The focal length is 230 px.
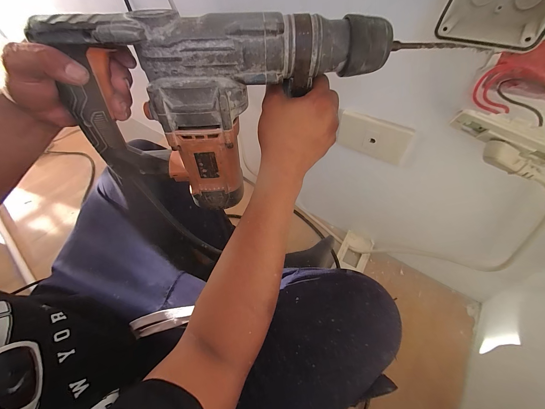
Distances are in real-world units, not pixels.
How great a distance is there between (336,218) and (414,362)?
361 mm

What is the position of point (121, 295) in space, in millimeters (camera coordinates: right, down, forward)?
(-253, 153, 388)

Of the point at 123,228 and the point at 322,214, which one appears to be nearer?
the point at 123,228

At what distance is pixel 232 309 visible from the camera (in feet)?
0.822

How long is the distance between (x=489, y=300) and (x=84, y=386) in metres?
0.676

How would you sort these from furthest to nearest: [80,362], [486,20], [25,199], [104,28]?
[25,199], [80,362], [486,20], [104,28]

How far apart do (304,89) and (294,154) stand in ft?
0.246

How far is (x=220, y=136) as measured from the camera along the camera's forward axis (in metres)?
0.272

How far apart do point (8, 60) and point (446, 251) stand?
0.693m

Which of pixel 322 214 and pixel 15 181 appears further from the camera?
pixel 322 214

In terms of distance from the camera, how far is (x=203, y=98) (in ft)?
0.798

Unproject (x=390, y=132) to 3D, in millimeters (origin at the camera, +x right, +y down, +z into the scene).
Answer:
(193, -117, 377)

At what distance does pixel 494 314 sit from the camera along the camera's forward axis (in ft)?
1.457

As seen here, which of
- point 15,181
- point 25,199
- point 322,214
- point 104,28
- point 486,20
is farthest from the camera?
point 25,199

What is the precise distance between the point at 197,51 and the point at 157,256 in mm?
326

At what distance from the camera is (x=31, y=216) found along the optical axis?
2.648ft

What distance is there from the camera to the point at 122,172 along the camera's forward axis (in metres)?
0.320

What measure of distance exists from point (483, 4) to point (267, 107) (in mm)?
241

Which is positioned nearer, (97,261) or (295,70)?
(295,70)

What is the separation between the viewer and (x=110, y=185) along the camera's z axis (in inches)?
18.58

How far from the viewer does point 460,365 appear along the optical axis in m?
0.453

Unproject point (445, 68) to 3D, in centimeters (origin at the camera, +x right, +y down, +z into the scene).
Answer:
(22.8, -18.0, 30.5)

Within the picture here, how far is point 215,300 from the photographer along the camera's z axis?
269 mm
